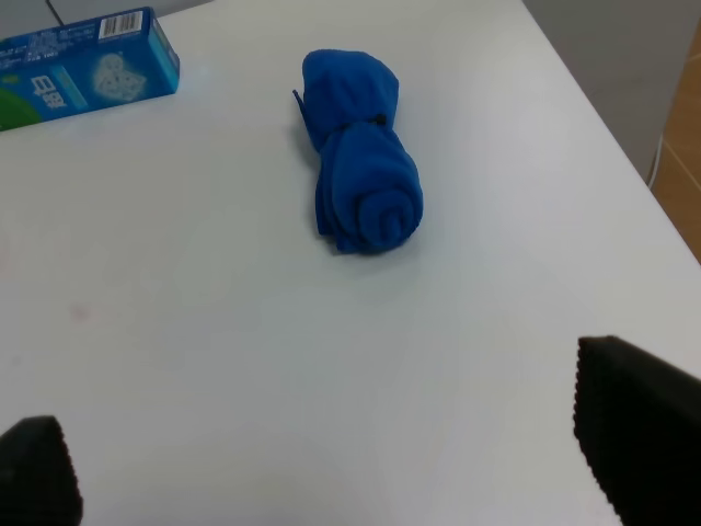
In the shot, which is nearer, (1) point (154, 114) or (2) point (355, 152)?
(2) point (355, 152)

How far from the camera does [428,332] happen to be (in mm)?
389

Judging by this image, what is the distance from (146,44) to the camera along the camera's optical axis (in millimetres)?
489

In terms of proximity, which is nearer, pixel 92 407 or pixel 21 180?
pixel 92 407

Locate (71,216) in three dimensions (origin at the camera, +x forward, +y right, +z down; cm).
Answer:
(47.9, -20.0, -3.3)

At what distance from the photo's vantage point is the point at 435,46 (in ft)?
1.806

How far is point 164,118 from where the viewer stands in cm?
53.2

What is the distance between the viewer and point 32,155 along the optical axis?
1.713 feet

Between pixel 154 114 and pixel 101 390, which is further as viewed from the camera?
pixel 154 114

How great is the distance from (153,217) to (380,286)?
17.3cm

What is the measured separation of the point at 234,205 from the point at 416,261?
13.8cm

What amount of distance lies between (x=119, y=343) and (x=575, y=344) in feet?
0.879

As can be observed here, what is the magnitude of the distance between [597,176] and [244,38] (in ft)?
1.060

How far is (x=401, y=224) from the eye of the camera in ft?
1.344

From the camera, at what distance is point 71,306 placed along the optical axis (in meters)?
0.429

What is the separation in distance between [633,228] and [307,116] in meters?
0.222

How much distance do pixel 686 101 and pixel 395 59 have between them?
1.171m

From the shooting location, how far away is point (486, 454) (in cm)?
34.2

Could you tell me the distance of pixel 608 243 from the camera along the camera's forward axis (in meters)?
0.414

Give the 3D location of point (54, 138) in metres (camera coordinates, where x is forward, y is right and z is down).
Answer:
(0.531, -0.235, -0.098)

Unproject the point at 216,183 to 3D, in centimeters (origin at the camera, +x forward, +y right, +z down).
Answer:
(48.4, -9.9, -5.8)
